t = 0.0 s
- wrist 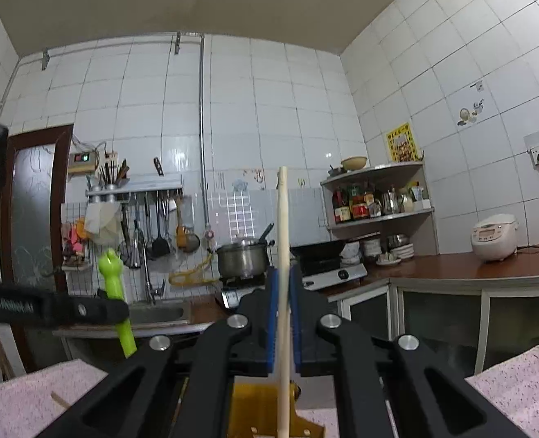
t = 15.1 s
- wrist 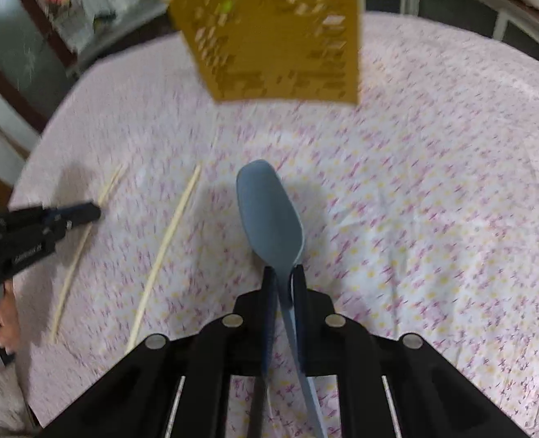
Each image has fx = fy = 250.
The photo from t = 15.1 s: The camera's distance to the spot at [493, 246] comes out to 0.5 feet.
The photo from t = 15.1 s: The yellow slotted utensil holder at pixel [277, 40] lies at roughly 0.5 feet from the camera.
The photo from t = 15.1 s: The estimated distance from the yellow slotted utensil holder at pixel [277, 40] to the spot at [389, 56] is 0.6 feet.
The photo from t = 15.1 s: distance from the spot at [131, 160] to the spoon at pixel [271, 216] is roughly 0.7 feet
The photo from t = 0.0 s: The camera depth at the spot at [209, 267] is 4.6 feet.
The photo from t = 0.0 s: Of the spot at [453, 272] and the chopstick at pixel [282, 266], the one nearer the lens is the chopstick at pixel [282, 266].
